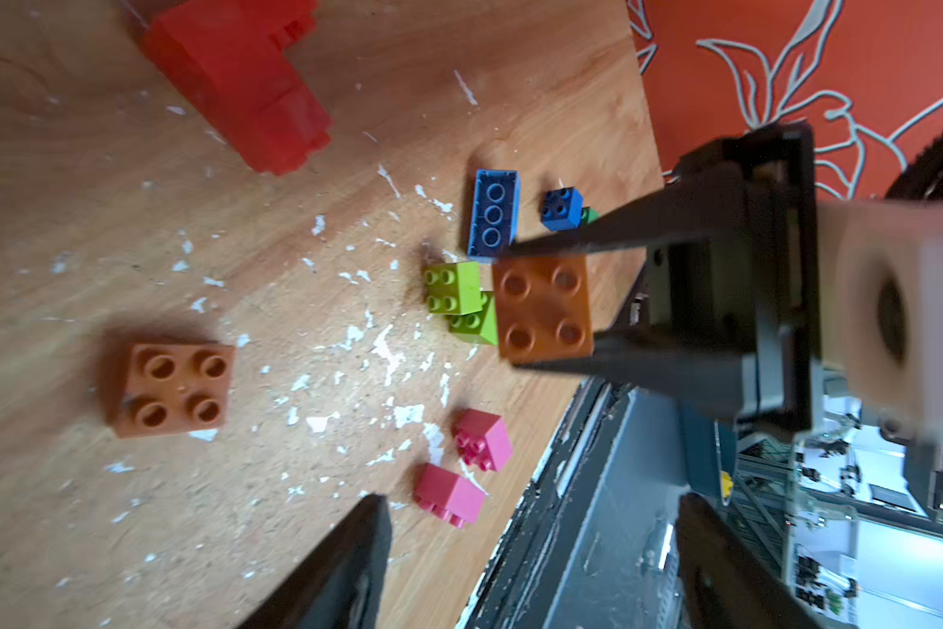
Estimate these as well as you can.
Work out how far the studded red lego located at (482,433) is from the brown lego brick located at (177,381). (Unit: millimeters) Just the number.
171
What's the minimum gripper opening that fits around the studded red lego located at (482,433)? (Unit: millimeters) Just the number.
36
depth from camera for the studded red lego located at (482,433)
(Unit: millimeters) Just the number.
276
